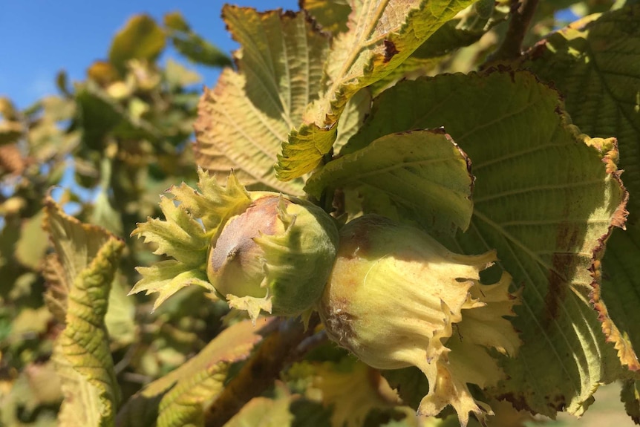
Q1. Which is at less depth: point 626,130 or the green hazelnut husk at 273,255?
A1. the green hazelnut husk at 273,255

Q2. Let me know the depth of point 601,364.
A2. 14.5 centimeters

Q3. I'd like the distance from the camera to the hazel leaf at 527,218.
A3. 15.4 centimeters

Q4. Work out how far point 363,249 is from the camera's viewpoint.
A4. 14.2 centimeters

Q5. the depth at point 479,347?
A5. 14.6 centimeters

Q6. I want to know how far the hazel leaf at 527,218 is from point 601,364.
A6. 3.0 centimeters

